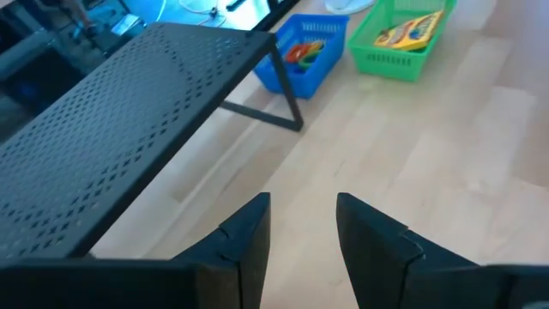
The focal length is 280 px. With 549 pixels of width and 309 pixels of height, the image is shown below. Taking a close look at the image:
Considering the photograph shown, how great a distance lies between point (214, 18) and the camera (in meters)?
2.669

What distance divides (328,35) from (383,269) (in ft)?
1.580

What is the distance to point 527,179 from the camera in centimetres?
28.1

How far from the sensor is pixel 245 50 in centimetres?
28.7

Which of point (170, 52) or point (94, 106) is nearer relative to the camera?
point (94, 106)

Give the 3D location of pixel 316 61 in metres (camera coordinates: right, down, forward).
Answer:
(0.057, -0.139, 0.403)

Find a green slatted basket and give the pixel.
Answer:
[387, 63]

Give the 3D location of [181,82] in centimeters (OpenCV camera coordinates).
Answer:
(-9.9, -7.7, 28.6)

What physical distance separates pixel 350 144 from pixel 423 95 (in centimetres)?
12.7

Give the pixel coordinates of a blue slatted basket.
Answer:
(313, 59)

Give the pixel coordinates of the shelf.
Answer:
(102, 129)

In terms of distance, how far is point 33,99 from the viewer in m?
2.209

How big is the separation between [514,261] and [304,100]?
0.319 metres

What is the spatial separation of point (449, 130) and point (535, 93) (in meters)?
0.111

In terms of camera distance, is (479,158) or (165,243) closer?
(479,158)

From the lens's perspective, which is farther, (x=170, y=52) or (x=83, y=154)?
(x=170, y=52)

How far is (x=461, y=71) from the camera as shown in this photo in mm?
388

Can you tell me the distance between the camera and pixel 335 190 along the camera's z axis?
337mm

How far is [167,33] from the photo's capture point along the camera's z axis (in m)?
0.368

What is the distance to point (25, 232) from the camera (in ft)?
0.723
